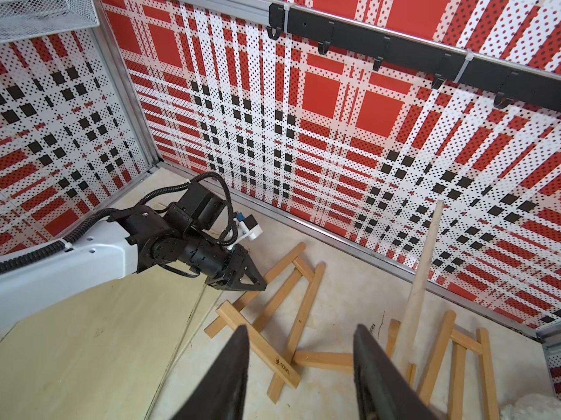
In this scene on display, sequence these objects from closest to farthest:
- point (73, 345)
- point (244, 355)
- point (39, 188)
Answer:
1. point (244, 355)
2. point (73, 345)
3. point (39, 188)

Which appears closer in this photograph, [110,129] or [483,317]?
[483,317]

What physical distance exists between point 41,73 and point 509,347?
1.15 metres

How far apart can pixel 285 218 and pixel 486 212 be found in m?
0.48

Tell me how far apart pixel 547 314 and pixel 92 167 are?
119.5 cm

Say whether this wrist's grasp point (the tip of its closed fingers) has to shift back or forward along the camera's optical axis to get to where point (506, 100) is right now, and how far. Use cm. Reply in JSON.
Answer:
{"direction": "forward", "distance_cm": 16.8}

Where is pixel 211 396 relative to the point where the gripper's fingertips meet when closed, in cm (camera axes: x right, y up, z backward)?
(-2.5, 0.3, 3.1)

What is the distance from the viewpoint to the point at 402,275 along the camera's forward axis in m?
0.61

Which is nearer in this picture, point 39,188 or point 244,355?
point 244,355

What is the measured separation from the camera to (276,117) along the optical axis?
0.53 metres

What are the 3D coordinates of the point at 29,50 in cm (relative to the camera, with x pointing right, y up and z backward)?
(-48.2, 28.9, -48.6)

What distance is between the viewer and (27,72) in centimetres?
49.5

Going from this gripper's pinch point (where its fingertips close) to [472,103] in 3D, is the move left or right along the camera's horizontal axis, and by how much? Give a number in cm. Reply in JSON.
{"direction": "right", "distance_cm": 29.1}

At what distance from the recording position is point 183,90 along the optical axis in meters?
0.59

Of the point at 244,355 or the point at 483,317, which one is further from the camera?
the point at 483,317

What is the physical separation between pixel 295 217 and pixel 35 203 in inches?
24.93

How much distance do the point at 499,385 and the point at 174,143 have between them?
3.207ft

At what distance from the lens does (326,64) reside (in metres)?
0.41

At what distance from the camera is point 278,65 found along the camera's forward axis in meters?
0.45

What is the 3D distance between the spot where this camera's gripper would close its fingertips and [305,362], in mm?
369

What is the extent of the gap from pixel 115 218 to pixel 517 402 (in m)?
0.74

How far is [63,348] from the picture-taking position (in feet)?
1.51

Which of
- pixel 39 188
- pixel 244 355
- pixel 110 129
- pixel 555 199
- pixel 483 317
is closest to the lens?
pixel 244 355

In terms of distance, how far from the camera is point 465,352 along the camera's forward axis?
47.6cm

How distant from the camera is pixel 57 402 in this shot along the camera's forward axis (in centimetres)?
41.3

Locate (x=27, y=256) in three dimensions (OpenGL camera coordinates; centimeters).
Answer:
(-25.2, -4.3, -25.5)

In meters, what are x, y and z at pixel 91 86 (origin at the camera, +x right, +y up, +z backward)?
(-0.458, 0.282, -0.602)
